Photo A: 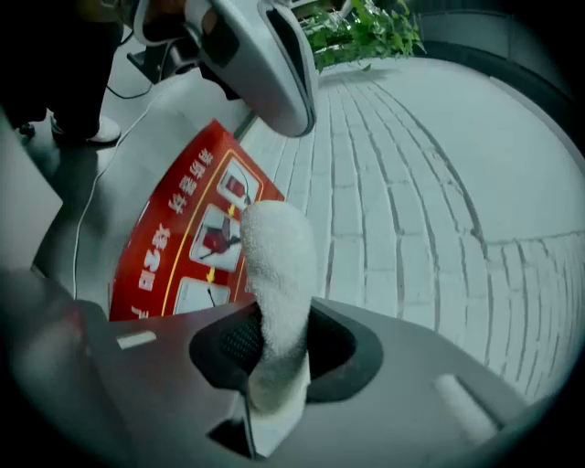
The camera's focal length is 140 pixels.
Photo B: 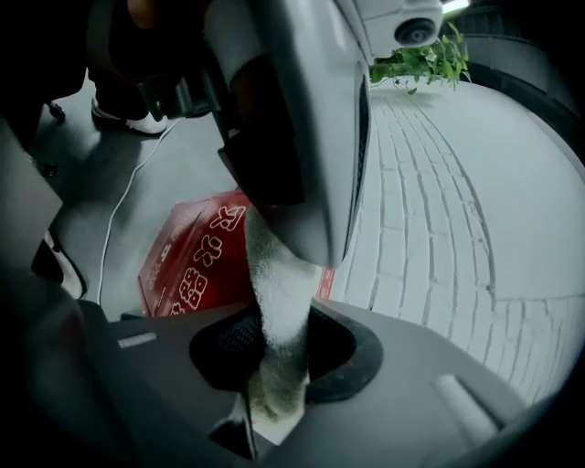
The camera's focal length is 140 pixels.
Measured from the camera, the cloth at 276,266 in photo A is 78 millimeters away.
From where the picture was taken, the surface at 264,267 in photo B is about 78 millimeters away.
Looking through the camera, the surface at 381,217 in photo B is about 338 millimeters away.
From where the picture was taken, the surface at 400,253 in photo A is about 202 millimeters away.
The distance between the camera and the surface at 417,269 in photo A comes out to 179 millimeters.
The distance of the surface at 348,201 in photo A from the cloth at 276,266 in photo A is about 262 millimeters.
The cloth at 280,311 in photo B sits 72 millimeters from the camera.
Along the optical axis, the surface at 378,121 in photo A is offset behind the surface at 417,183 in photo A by 133 millimeters.
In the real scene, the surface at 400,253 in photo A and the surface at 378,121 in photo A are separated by 474 millimeters, point to point.
